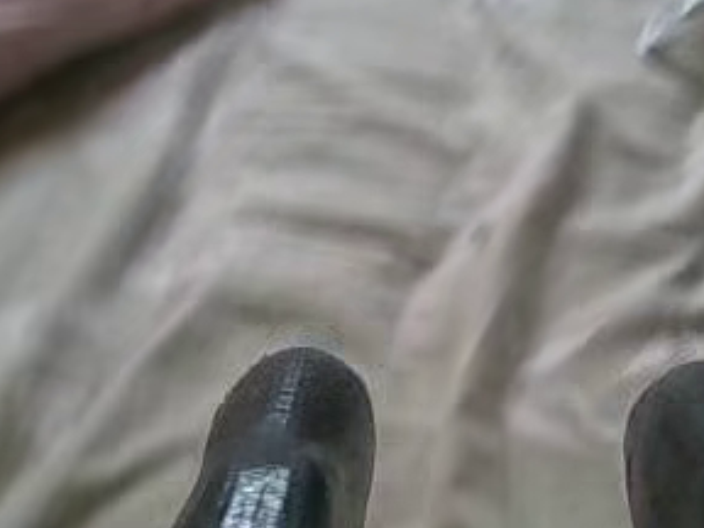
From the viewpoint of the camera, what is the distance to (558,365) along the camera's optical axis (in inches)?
16.85

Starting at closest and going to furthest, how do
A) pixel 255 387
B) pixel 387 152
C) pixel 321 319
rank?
pixel 255 387 < pixel 321 319 < pixel 387 152

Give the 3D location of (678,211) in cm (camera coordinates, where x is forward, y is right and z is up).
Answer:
(50.2, 16.8, 2.7)

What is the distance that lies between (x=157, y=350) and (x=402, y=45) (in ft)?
0.918

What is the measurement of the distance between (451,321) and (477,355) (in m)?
0.025

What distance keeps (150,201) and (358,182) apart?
10.9cm

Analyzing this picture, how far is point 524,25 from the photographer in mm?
638

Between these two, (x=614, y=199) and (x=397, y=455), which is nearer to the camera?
(x=397, y=455)

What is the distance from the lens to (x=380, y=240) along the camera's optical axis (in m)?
0.500

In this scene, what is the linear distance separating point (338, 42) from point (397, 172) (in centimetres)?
13.6

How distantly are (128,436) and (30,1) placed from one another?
0.297m

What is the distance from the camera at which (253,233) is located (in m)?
0.509

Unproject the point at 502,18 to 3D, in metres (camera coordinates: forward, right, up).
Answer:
(0.647, 0.097, 0.157)

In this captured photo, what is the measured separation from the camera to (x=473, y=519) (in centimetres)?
36.9

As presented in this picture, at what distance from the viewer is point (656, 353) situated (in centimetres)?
43.2

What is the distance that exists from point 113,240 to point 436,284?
0.166m

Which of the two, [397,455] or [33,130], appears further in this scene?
[33,130]

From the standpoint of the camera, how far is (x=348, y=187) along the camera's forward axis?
53.5 cm

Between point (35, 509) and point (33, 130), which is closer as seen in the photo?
point (35, 509)

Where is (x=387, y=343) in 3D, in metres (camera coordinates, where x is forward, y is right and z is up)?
(0.446, 0.016, -0.036)

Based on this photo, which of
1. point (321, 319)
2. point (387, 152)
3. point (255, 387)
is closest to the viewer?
point (255, 387)

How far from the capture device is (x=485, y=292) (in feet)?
1.515

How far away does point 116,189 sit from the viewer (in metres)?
0.543
